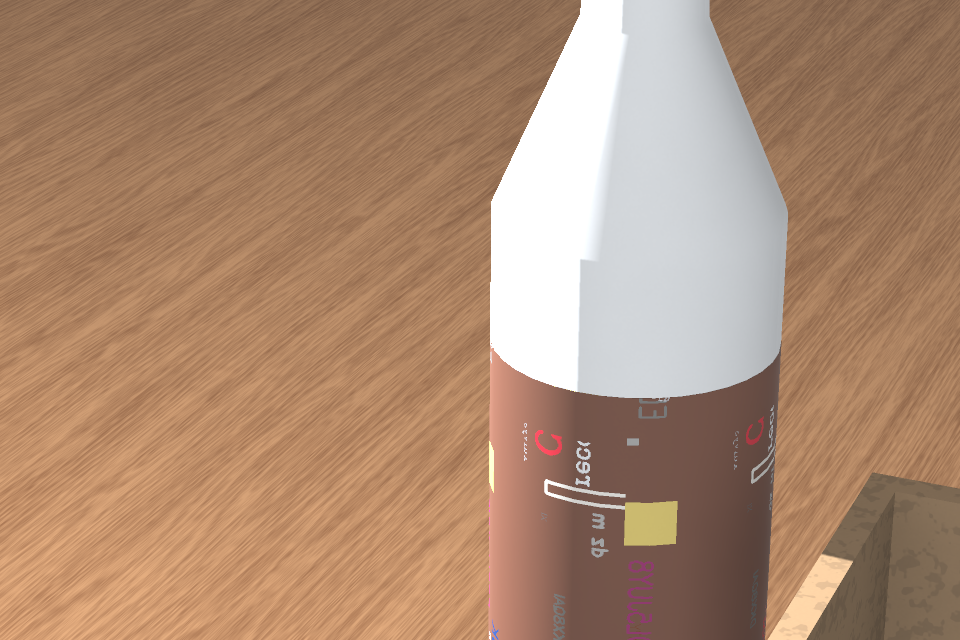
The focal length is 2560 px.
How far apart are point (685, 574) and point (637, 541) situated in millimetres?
17

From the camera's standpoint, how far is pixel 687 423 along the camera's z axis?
0.639m

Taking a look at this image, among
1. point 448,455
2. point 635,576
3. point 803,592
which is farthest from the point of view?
point 448,455

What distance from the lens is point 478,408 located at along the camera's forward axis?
2.882m

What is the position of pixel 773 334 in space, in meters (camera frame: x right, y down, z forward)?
(0.075, 0.004, 0.651)

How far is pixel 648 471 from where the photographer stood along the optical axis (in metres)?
0.642

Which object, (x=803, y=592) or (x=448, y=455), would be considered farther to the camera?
(x=448, y=455)

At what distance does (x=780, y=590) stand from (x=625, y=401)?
1.907 metres

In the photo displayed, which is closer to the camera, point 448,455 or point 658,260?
point 658,260

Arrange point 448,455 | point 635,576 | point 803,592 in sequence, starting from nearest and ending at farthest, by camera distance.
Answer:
point 803,592 < point 635,576 < point 448,455

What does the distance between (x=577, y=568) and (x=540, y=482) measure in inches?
0.96

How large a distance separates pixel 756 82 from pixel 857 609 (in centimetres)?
335.5

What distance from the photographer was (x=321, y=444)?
279.8 centimetres

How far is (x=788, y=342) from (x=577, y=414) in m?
2.434

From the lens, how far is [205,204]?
346.0cm

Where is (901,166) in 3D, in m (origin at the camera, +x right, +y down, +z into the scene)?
(0.594, -0.216, 3.604)

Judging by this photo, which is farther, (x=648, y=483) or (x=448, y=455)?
(x=448, y=455)

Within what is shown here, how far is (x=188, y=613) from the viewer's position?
2464 mm

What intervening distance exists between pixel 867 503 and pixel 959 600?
38 millimetres

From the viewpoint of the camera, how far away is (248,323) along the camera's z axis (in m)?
3.096

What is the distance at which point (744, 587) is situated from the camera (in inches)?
26.44

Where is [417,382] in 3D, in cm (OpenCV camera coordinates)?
(-7.2, 7.2, 294.4)

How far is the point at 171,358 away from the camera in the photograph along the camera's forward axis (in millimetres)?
3003
